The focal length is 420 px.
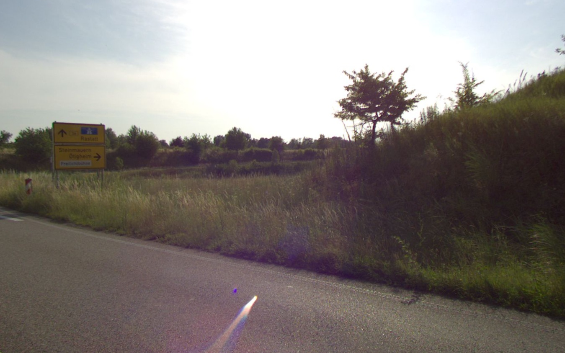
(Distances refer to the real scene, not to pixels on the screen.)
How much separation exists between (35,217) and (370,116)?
11636 mm

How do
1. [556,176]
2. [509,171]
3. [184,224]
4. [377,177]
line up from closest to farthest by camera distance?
1. [556,176]
2. [509,171]
3. [184,224]
4. [377,177]

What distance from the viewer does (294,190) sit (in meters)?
12.2

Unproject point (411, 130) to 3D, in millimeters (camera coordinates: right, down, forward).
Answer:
(3913, -1349, 12759)

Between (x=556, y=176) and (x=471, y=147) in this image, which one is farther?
(x=471, y=147)

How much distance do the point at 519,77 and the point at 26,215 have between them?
700 inches

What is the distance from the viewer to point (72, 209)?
13778mm

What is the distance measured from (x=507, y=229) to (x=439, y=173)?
87.6 inches

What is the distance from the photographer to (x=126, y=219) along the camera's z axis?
1150cm

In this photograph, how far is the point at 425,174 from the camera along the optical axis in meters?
9.75

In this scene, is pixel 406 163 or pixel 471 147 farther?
pixel 406 163

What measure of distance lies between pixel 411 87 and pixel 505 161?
217 inches

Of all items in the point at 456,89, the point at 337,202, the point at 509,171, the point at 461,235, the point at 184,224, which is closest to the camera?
the point at 461,235

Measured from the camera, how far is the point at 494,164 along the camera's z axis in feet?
28.4

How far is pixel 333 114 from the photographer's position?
14.6 metres

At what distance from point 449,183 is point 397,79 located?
4985 millimetres

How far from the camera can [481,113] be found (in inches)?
432

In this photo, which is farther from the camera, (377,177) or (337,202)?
(377,177)

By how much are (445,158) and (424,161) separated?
48 cm

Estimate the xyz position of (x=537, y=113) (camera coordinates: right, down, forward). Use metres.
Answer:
(5.67, -1.37, 9.45)

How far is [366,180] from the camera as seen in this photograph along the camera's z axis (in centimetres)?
1127

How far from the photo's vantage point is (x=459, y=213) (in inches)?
329

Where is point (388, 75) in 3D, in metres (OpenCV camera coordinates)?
(3.48, -3.24, 13.76)
